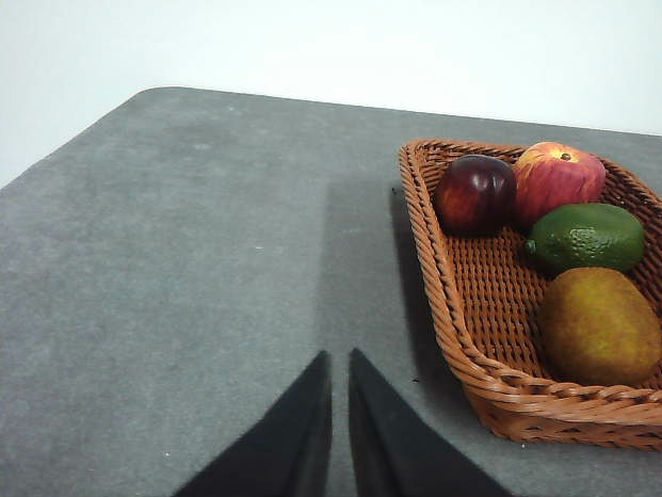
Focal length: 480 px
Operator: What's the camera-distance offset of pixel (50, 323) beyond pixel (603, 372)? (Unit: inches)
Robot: 1.8
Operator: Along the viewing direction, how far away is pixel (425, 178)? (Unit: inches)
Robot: 16.3
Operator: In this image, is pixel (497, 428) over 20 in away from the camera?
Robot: no
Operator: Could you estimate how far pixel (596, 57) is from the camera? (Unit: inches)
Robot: 26.1
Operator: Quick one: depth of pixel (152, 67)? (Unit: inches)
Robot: 26.9
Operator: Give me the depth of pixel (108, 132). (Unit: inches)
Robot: 21.6
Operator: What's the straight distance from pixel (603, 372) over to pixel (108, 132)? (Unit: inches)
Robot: 20.8
